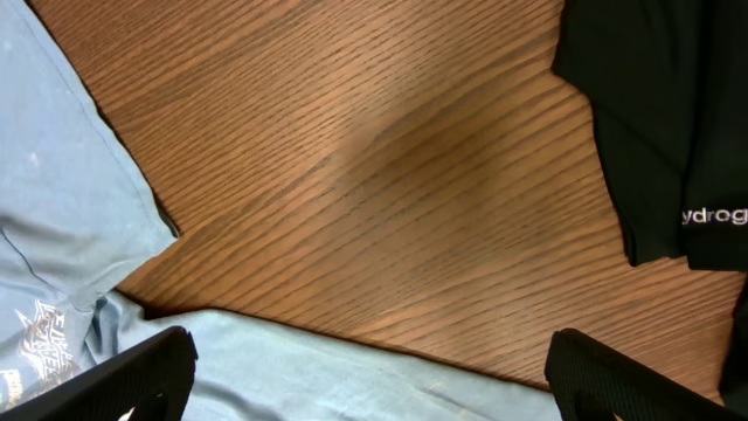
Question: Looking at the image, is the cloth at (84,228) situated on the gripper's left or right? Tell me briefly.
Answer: The cloth at (84,228) is positioned to the gripper's left.

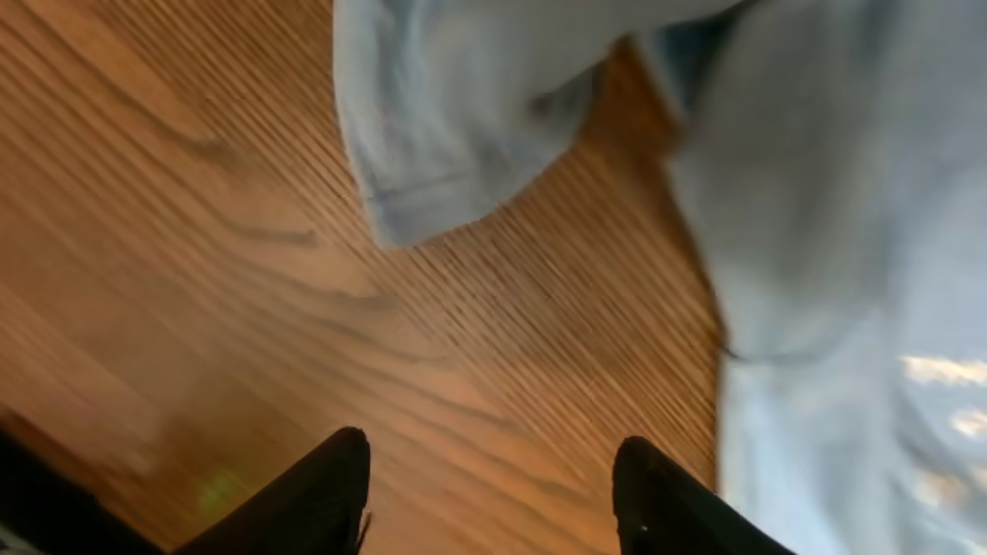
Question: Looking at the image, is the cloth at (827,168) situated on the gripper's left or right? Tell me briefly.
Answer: The cloth at (827,168) is positioned to the gripper's right.

